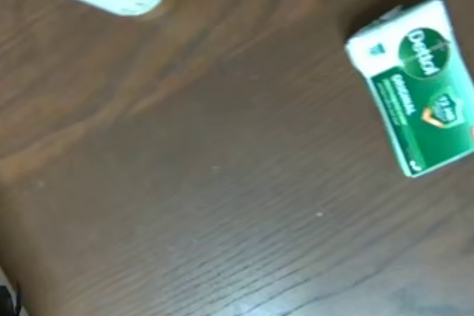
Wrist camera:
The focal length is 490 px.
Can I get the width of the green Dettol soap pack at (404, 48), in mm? 50 mm
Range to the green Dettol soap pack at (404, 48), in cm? 26.6 cm
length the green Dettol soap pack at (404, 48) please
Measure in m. 0.088 m
